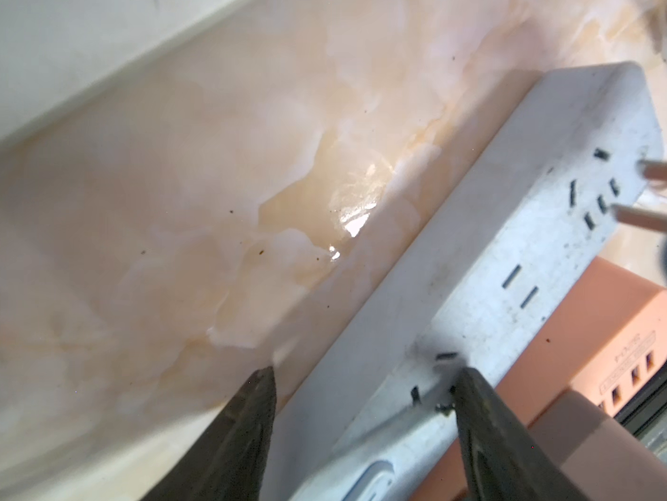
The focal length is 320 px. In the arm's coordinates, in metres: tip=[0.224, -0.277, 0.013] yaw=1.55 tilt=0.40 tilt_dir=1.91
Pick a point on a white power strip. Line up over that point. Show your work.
White power strip: pixel (493, 256)
Spot straight below the gripper: (360, 390)
Error right in the picture ≈ 0.030 m
Error up in the picture ≈ 0.043 m
Picture right, in the arm's axes = (cos(yaw), sin(yaw)) = (cos(1.55), sin(1.55)) = (0.021, 1.000)
Picture up, in the arm's axes = (-sin(yaw), cos(yaw)) = (-1.000, 0.021)
Move = error right × picture right + error up × picture up = 0.030 × (0.021, 1.000) + 0.043 × (-1.000, 0.021) = (-0.042, 0.031) m
Target = tip + move = (0.224, -0.277) + (-0.042, 0.031) = (0.182, -0.246) m
Length of the move = √((-0.042)² + 0.031²) = 0.052 m
Already lined up (within 0.02 m)? 0.052 ≥ 0.02, so no
